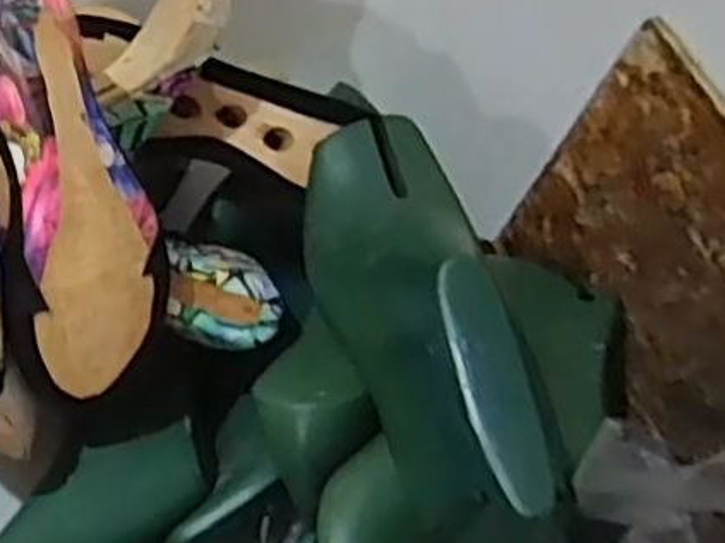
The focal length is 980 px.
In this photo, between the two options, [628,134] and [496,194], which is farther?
[496,194]

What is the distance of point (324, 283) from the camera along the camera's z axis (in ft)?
1.704

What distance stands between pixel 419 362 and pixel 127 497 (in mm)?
177

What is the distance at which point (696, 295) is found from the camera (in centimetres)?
51.6

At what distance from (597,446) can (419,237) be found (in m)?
0.115

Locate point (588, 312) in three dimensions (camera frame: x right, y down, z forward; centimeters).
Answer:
(10.4, 1.8, 55.0)

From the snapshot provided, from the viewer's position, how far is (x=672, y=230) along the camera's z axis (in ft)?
1.718

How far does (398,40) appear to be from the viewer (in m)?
0.734

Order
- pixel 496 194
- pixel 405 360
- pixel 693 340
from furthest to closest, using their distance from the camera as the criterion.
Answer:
pixel 496 194, pixel 693 340, pixel 405 360

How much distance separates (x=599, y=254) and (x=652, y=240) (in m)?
0.041

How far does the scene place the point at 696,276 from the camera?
0.515m

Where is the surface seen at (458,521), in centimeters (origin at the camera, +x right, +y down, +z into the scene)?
(3.2, 9.7, 42.9)

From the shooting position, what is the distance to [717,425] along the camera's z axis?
523 mm

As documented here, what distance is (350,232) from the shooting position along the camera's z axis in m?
0.518

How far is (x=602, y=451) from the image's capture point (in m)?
0.483

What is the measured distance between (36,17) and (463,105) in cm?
34.6

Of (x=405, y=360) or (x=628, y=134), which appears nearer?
(x=405, y=360)

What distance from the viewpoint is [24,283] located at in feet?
1.449

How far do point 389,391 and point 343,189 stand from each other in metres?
0.121

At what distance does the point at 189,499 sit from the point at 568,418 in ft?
0.613

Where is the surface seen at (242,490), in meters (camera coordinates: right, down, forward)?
(-0.064, 0.112, 0.520)

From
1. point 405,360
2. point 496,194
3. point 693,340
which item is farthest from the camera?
point 496,194
